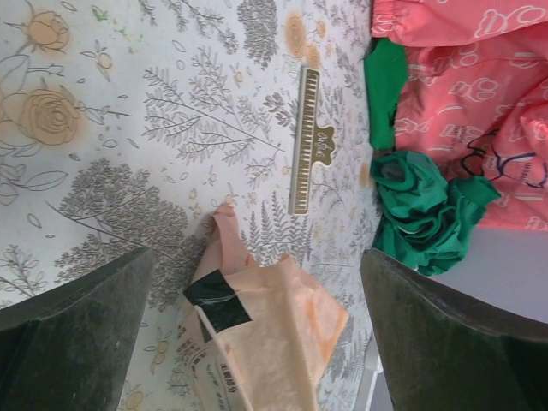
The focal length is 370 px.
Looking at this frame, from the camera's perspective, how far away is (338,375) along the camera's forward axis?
57.0cm

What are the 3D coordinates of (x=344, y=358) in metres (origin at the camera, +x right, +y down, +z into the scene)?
(0.113, 0.244, 0.587)

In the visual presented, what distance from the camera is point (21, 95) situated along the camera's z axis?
0.163 metres

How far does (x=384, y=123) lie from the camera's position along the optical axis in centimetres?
56.9

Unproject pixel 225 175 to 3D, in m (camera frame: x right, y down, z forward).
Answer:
(-0.038, -0.023, 0.290)

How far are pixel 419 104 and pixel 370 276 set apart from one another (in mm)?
524

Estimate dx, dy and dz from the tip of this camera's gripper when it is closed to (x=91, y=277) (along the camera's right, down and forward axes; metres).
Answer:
(-0.047, 0.001, -0.044)

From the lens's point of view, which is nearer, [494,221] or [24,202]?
[24,202]

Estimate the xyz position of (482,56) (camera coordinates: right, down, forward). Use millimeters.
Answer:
(297, -212, 532)

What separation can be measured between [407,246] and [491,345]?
613 mm

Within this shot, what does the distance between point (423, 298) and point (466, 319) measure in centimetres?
1.6

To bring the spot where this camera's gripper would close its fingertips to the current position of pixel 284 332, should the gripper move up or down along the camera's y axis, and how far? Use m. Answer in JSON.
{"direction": "down", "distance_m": 0.053}

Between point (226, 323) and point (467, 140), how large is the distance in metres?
0.622

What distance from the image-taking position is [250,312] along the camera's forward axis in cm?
20.9

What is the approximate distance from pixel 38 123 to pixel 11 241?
57 mm

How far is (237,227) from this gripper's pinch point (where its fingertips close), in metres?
0.155

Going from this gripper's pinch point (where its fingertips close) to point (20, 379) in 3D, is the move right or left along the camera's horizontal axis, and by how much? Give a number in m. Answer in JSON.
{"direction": "left", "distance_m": 0.041}

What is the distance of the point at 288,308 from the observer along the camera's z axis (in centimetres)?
21.3

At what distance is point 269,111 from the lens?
330 millimetres

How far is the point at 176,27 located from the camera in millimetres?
233

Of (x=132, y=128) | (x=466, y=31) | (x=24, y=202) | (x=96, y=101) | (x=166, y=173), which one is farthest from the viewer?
(x=466, y=31)

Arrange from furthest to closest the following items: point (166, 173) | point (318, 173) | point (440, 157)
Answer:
point (440, 157) → point (318, 173) → point (166, 173)

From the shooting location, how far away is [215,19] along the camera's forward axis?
261 mm

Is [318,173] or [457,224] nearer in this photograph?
[318,173]

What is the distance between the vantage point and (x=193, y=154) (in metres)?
0.257

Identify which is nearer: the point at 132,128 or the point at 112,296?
the point at 112,296
